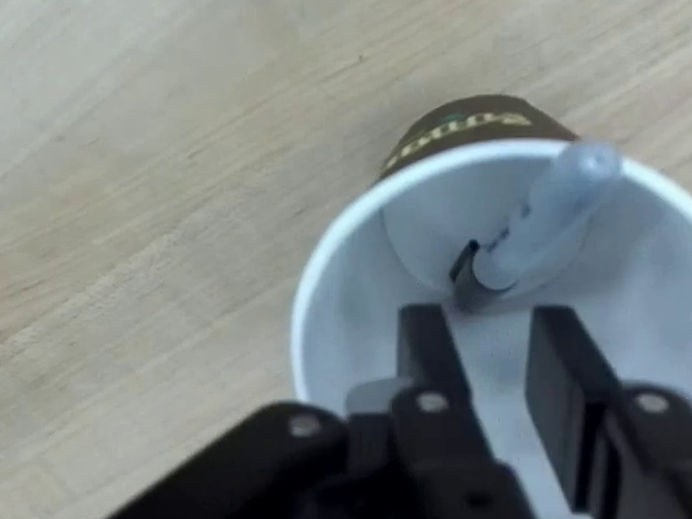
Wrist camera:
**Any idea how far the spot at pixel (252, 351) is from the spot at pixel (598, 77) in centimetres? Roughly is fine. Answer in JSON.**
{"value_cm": 14}

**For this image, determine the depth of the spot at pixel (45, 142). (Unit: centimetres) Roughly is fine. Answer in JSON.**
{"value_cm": 28}

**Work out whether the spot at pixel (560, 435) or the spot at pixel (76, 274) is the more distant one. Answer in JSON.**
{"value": "spot at pixel (76, 274)"}

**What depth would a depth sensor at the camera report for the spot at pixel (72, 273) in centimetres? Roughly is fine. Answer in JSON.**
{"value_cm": 29}

